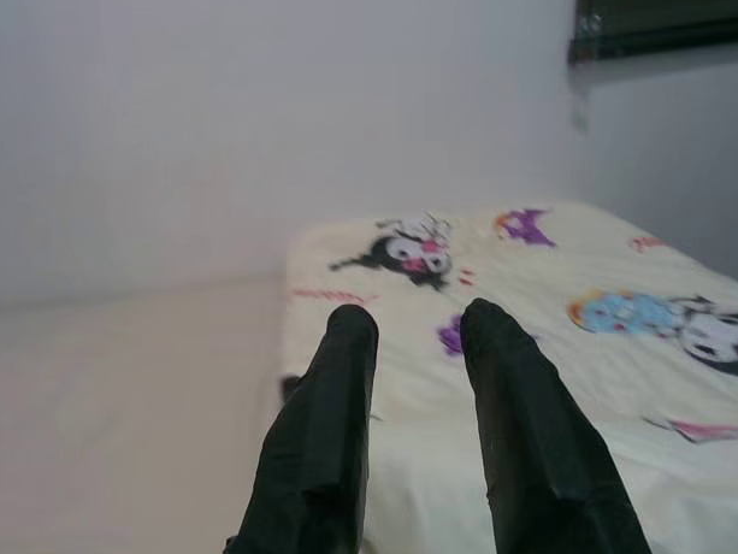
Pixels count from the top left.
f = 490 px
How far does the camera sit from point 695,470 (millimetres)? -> 338 mm
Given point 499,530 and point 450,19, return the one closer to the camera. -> point 499,530
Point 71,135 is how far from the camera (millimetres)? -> 854 mm
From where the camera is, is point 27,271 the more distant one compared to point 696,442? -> yes
